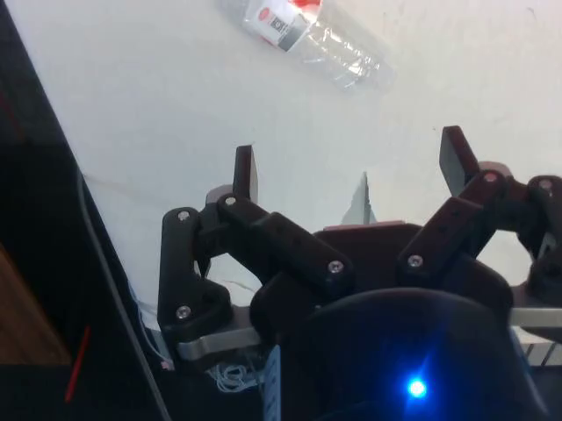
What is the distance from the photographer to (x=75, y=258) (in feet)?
4.342

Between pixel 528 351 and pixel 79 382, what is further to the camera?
pixel 79 382

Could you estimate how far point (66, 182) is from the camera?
4.808ft

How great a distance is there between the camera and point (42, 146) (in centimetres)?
155.1

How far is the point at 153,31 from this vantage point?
56.7 cm

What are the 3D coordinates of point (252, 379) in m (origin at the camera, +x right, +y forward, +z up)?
(-0.059, 1.045, -0.310)

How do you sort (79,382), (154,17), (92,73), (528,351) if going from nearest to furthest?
(154,17)
(92,73)
(528,351)
(79,382)

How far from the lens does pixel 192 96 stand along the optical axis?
24.52 inches

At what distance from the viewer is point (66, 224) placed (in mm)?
1389

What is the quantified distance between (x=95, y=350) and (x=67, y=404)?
12.0cm

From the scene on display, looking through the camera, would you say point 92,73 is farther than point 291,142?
No

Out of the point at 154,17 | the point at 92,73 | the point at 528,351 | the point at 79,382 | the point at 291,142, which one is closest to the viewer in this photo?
the point at 154,17

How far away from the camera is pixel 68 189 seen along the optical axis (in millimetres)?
1453

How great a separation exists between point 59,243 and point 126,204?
27.49 inches

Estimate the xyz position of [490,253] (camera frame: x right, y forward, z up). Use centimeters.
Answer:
(31.2, 80.6, -5.0)

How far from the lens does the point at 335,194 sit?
72.5cm

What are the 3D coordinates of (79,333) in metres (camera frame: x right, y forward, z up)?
(-0.449, 1.188, -0.250)

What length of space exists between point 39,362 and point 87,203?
0.550 m

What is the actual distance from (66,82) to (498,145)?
0.517 metres

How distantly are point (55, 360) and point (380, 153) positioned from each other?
33.10 inches

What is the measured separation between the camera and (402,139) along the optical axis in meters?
0.657

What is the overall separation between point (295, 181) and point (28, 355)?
75.4 centimetres
